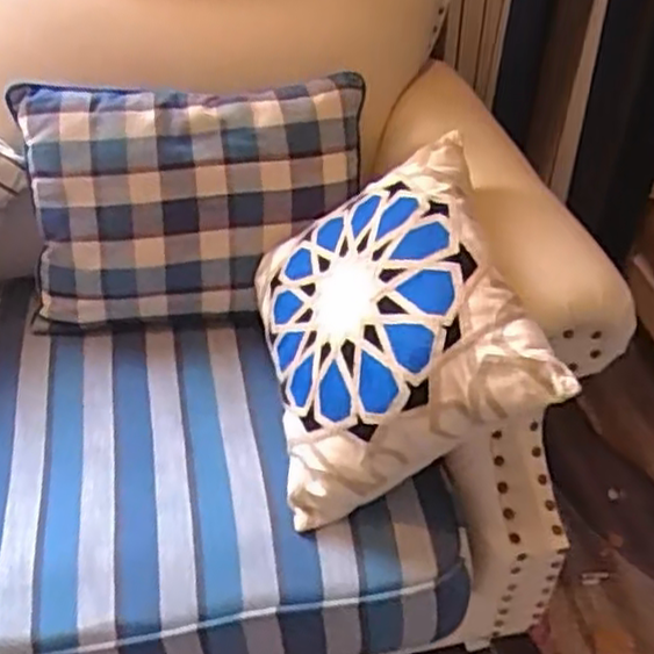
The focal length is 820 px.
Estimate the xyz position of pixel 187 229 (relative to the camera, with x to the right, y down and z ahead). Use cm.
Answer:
(-19.8, -13.9, 115.7)

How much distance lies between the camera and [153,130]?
1.123 meters

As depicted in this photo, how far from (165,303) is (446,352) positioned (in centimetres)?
46.6

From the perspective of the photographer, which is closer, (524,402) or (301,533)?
(524,402)

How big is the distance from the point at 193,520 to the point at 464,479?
0.355 metres

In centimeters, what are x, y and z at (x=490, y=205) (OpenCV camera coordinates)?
(22.1, -16.5, 111.9)

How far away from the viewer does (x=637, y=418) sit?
5.539 feet

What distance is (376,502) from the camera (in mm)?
1011

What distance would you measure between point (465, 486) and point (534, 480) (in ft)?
0.316

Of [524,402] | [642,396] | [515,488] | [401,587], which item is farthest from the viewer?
[642,396]

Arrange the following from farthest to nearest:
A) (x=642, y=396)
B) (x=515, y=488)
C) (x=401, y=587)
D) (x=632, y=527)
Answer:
(x=642, y=396) > (x=632, y=527) > (x=515, y=488) > (x=401, y=587)

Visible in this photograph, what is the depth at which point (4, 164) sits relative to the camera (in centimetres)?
114.5

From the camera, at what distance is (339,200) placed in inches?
47.25

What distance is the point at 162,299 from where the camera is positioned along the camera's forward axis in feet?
3.875

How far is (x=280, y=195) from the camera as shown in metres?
1.167

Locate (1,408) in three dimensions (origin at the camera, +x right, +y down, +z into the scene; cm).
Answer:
(-46.8, 11.7, 117.0)

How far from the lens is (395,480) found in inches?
38.89

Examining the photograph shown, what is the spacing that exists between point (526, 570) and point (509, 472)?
0.125 m

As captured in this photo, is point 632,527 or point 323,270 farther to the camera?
point 632,527

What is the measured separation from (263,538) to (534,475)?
1.220 feet

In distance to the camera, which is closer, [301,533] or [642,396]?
[301,533]

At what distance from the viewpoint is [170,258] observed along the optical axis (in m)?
1.160

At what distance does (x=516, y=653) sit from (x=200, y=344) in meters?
0.677
